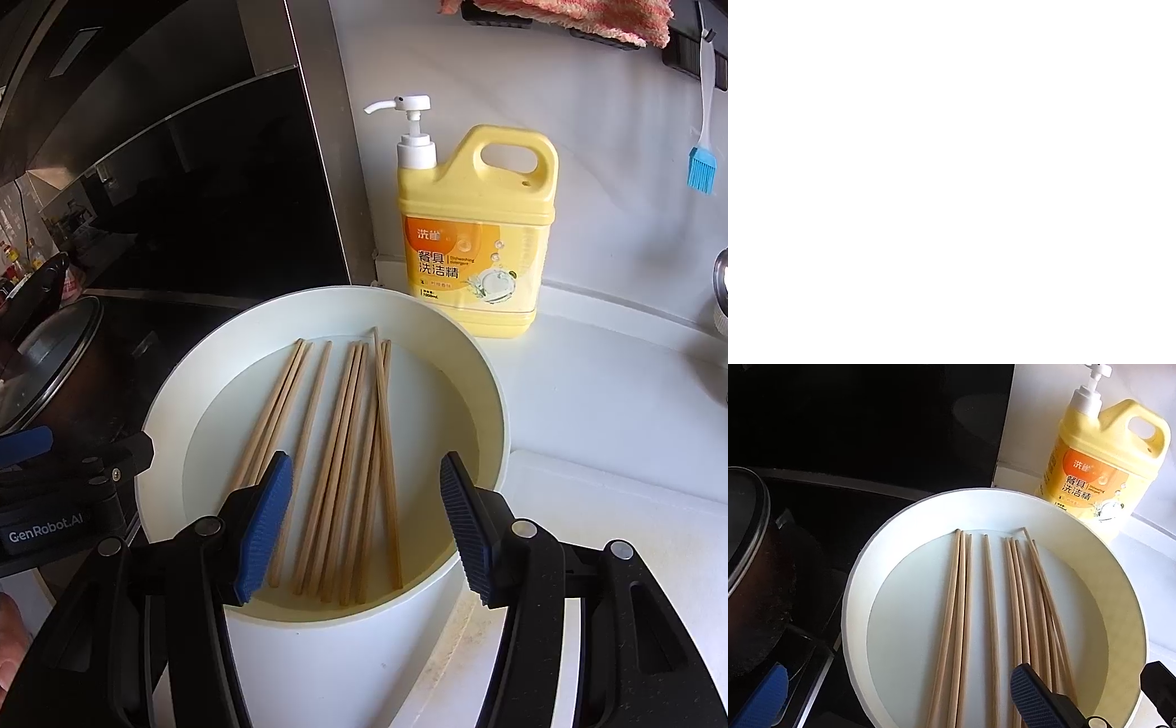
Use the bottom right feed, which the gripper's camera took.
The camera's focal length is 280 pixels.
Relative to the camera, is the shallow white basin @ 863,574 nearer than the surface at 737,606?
No.
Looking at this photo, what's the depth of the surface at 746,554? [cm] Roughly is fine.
About 13cm.
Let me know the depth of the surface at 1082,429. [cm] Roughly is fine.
About 26cm.
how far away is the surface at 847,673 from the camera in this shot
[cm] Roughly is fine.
About 23cm.
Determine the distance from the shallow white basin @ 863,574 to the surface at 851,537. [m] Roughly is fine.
About 0.12m.
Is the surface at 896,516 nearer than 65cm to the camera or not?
Yes.
